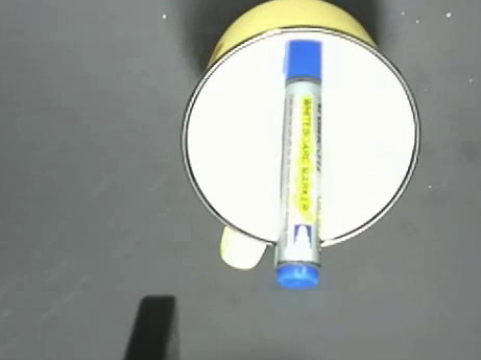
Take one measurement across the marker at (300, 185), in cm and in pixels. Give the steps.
Real span ≈ 9.5 cm
Endpoints: (296, 288), (306, 41)
Span in pixels = √((306 − 296)² + (288 − 41)²) = 247 px
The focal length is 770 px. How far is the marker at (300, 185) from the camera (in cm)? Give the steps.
Depth = focal length × real span / span in pixels = 770 × 9.5 / 247 = 29.6 cm
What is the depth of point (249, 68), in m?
0.296
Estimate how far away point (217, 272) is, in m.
0.441
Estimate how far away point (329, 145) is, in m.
0.310
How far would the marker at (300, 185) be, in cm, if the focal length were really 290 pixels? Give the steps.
Depth = focal length × real span / span in pixels = 290 × 9.5 / 247 = 11.2 cm
